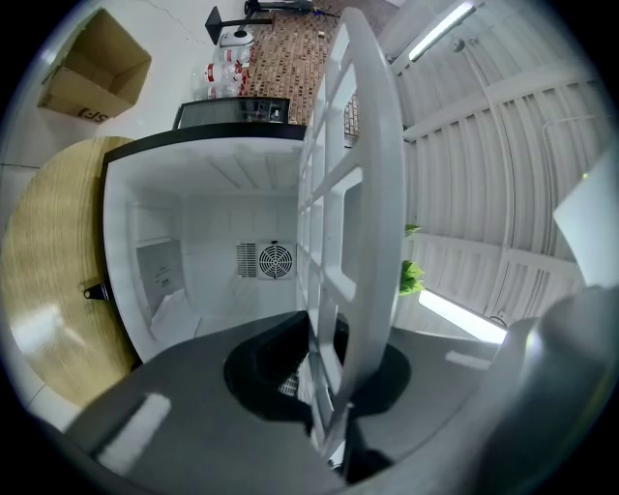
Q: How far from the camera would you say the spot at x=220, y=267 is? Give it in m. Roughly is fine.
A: About 0.21 m.
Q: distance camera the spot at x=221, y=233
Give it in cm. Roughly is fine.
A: About 21 cm.
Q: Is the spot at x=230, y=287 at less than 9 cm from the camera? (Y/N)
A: N.
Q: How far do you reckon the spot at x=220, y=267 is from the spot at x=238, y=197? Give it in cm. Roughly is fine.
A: About 12 cm.
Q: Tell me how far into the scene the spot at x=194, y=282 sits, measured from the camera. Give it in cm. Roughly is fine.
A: About 21 cm.
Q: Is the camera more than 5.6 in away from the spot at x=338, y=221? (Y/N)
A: N.
